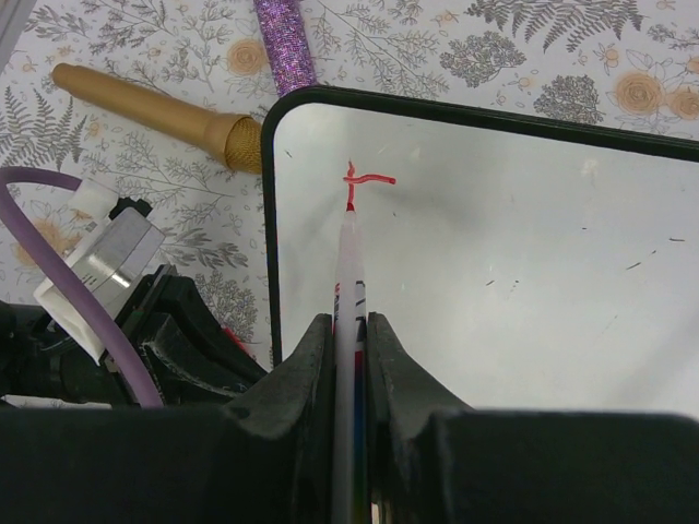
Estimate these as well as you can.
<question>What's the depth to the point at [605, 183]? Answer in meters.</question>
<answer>0.175m</answer>
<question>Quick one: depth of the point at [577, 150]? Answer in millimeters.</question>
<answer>171mm</answer>
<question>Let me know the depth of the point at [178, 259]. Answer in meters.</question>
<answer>0.427m</answer>
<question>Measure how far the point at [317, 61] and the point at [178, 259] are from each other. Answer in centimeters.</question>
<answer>22.6cm</answer>
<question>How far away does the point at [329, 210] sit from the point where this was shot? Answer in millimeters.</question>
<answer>213mm</answer>
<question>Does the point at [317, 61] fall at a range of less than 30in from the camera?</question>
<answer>yes</answer>
